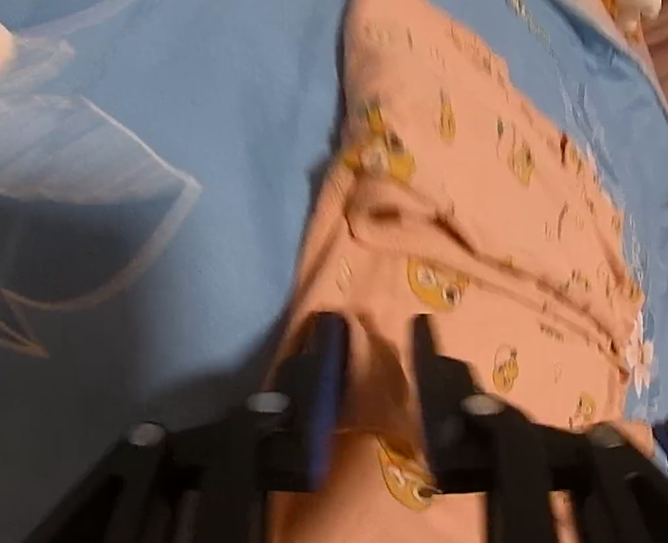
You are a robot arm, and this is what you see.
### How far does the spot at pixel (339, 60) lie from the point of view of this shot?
Approx. 173 millimeters.

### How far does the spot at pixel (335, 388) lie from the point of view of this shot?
Approx. 95 millimeters.

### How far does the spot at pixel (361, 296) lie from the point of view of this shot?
Approx. 150 millimeters.

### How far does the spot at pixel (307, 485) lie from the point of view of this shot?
Approx. 70 millimeters.

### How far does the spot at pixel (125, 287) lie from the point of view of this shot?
Approx. 107 millimeters.

